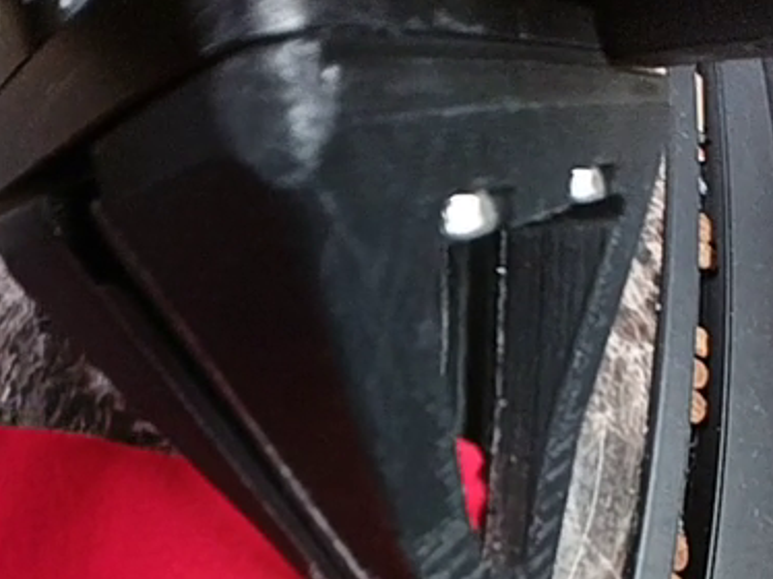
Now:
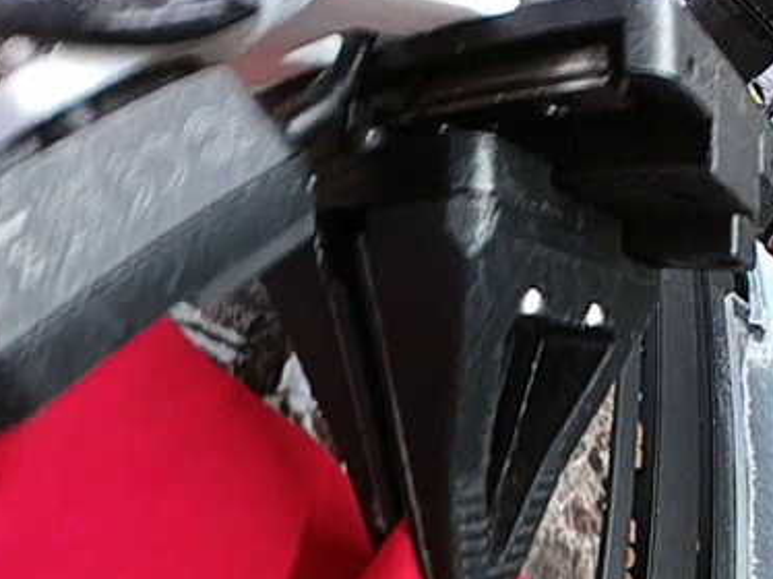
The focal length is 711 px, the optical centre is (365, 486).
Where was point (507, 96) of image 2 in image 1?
out of view
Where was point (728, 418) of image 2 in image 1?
out of view
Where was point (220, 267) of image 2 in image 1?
moved
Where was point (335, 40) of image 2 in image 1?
out of view
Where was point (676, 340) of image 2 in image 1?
[745, 123]
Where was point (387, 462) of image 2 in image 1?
moved
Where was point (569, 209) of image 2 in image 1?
moved
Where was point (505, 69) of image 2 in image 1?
out of view
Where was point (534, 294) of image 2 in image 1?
moved
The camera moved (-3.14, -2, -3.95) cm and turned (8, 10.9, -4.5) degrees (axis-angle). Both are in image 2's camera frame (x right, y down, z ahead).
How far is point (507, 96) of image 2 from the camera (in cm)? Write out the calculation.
Same point in image 1: out of view, so can't triangulate
Depth by eye ~ 8.5 cm
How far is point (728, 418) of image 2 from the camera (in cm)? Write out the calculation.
Same point in image 1: out of view, so can't triangulate
Depth by eye ~ 24.1 cm
